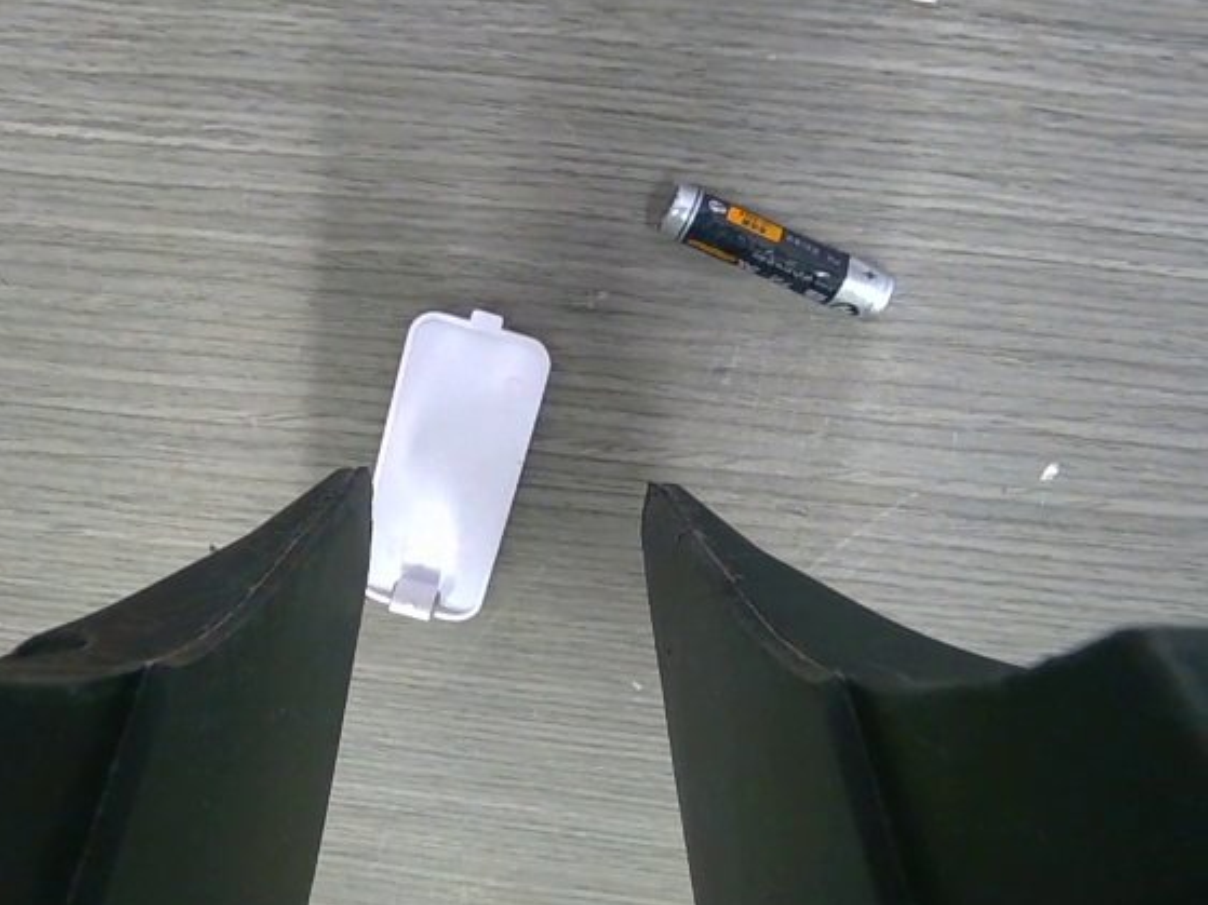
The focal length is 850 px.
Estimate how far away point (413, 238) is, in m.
0.159
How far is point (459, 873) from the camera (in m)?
0.190
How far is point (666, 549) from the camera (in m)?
0.125
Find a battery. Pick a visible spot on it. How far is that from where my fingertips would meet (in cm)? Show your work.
Where the fingertips would meet: pixel (503, 499), depth ≈ 14.9 cm
Battery: pixel (692, 214), depth ≈ 14.6 cm
Ahead = object depth - fingertip depth = 14.6 - 14.9 = -0.3 cm
Right of the fingertips ≈ 3.3 cm
Down from the fingertips ≈ -4.9 cm
Distance = sqrt(ahead^2 + right^2 + down^2) = sqrt((-0.3)^2 + 3.3^2 + (-4.9)^2) = 5.9 cm
